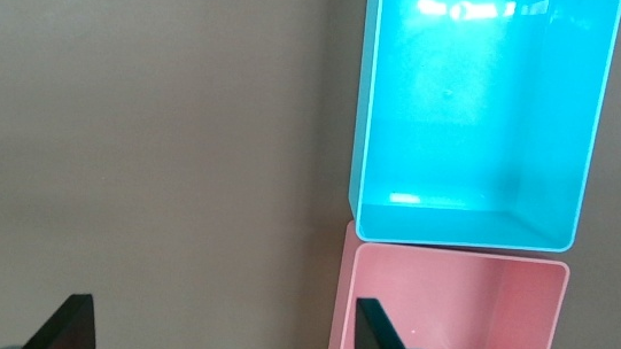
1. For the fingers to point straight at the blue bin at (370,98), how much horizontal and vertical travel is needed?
Correction is 131 mm right and 74 mm up.
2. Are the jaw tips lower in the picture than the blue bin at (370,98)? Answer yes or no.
Yes.
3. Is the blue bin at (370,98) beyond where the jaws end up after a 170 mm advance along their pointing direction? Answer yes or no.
Yes
